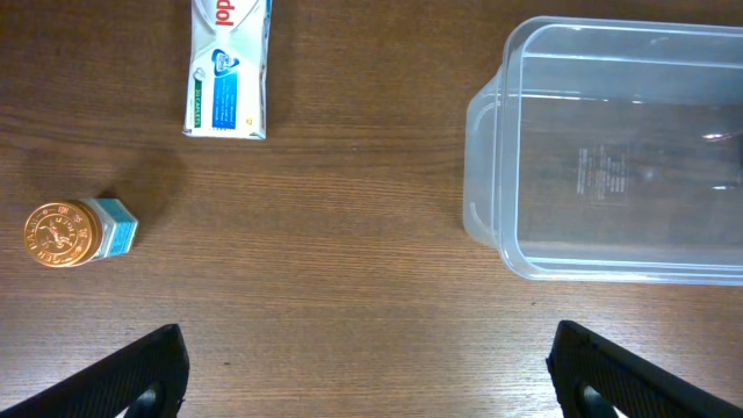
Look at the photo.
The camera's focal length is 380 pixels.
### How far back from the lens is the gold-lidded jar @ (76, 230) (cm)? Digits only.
21.5

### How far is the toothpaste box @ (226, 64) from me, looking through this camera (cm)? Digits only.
24.0

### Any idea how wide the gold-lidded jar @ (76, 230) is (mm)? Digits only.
37

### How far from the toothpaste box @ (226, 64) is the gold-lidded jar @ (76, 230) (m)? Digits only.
0.133

